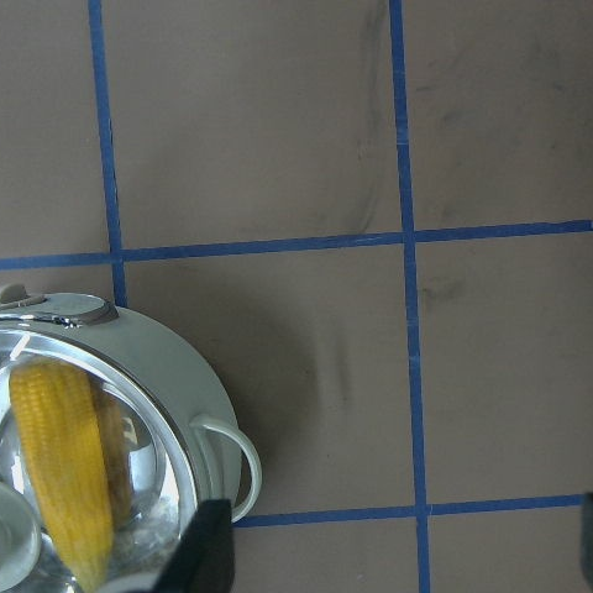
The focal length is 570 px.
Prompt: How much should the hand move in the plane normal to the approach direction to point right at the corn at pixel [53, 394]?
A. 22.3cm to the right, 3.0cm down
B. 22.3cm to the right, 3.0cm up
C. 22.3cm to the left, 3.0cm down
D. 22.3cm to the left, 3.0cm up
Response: C

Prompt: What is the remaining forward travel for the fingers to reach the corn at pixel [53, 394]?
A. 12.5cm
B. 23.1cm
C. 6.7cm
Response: B

